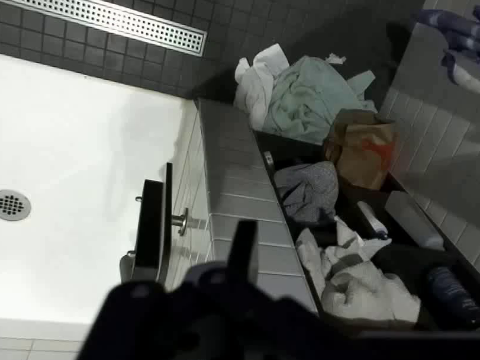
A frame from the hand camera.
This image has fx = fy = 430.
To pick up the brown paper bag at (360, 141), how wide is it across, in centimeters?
20.5 cm
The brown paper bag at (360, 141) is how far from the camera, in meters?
1.216 m
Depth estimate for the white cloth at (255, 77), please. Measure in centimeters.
131.7 cm
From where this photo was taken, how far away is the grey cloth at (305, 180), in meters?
1.046 m
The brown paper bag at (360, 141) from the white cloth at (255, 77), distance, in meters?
0.380 m
